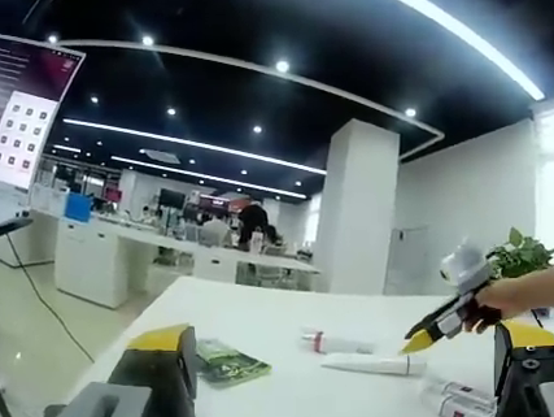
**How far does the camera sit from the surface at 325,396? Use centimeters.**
31.6 centimeters

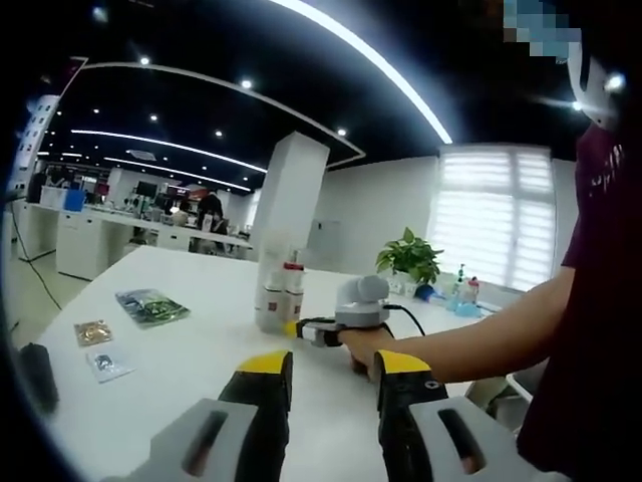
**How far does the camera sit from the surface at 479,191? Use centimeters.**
197.9 centimeters

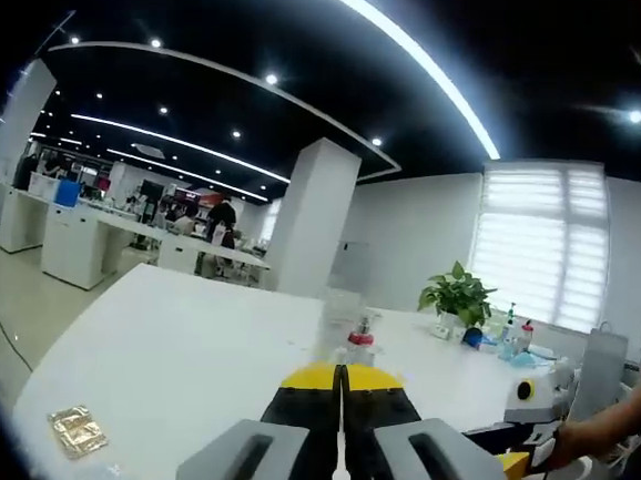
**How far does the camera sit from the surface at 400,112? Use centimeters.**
218.5 centimeters

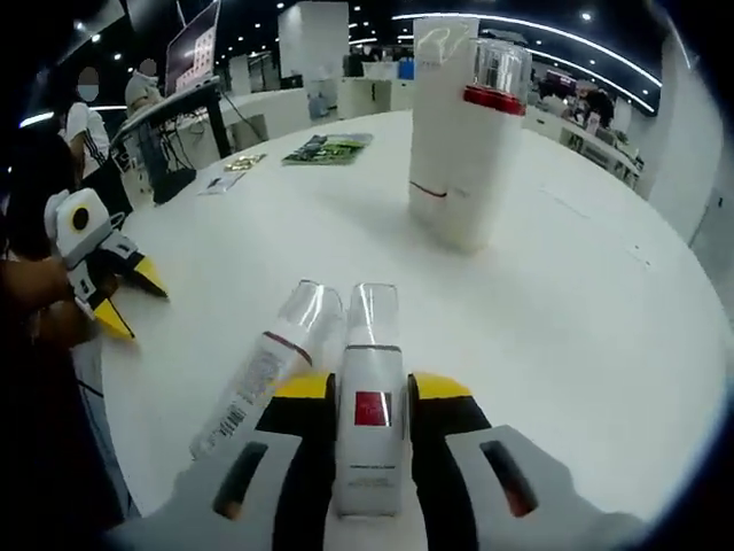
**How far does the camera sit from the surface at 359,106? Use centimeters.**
289.8 centimeters

